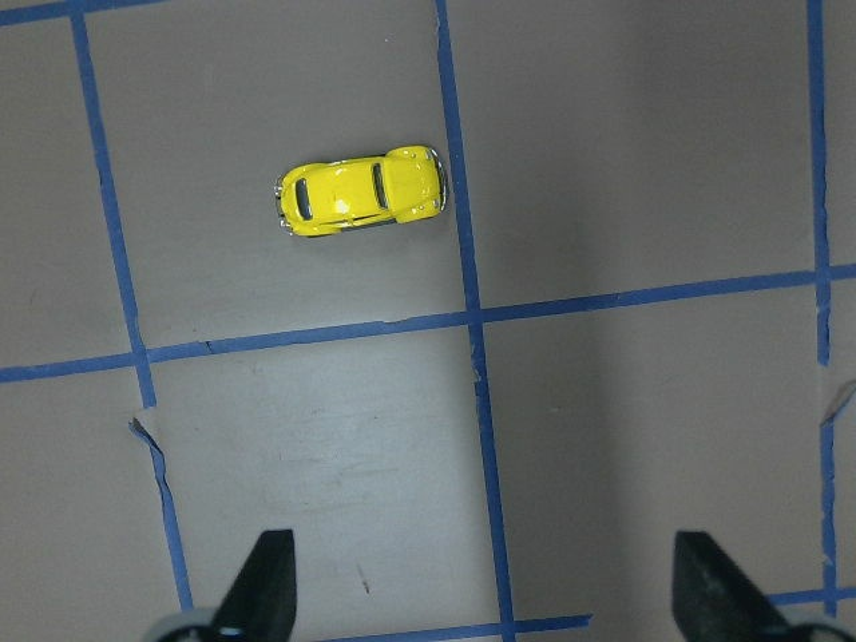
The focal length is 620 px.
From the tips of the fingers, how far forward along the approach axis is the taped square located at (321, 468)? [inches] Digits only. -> 11.4
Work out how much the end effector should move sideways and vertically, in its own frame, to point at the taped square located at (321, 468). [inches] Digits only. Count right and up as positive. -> (-3.7, -3.2)
